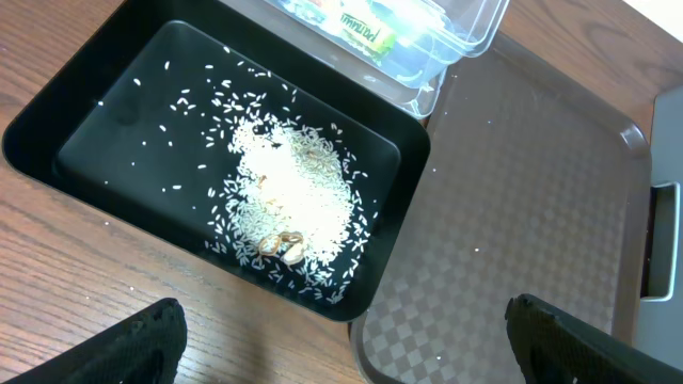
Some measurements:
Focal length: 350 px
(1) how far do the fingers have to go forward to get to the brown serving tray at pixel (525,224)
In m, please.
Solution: 0.250
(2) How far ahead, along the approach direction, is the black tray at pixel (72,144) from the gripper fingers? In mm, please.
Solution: 181
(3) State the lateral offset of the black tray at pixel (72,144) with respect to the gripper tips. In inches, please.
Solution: 8.2 to the left
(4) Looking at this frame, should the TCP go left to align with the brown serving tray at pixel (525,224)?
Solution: No.
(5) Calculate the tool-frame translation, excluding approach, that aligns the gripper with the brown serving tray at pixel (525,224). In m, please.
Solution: 0.196 to the right; 0.123 down
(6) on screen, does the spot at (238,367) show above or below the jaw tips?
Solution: Below.
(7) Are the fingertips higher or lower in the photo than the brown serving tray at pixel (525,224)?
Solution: Lower.
